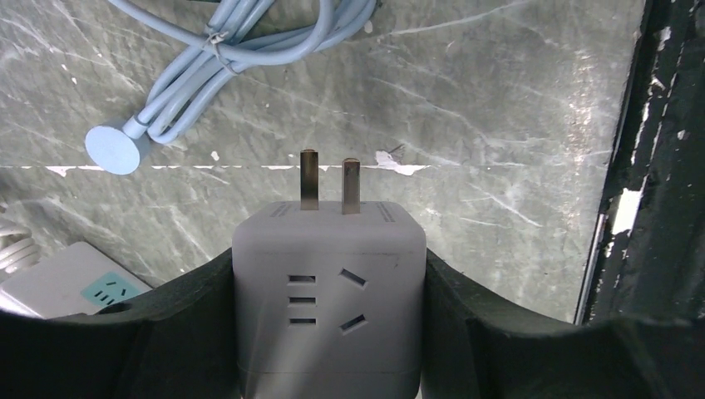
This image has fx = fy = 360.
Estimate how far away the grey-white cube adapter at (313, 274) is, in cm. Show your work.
Real size ≈ 5.5 cm
Endpoints: (234, 274), (424, 274)
Size in pixels = 424 - 234 = 190 px
Distance from the camera = focal length * real size / size in pixels = 360 * 5.5 / 190 = 10.4 cm
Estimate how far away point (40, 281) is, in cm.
29.5
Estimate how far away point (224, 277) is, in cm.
10.0
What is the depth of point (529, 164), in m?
0.21
